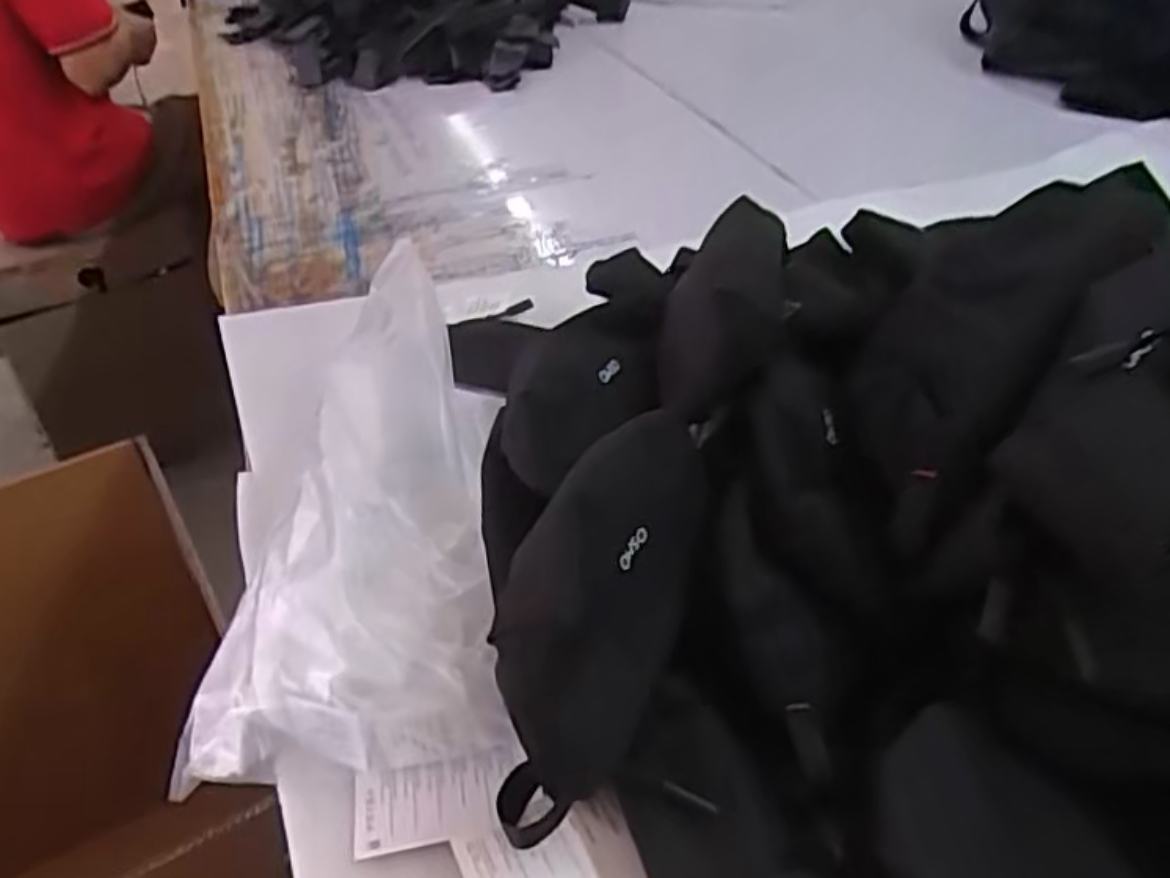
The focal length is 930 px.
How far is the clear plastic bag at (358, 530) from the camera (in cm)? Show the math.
Edges: (399, 240), (434, 761)
Actual size ≈ 30.8 cm
Apparent size = √((434 − 399)² + (761 − 240)²) = 522 px
Distance = focal length × actual size / apparent size = 930 × 30.8 / 522 = 54.9 cm
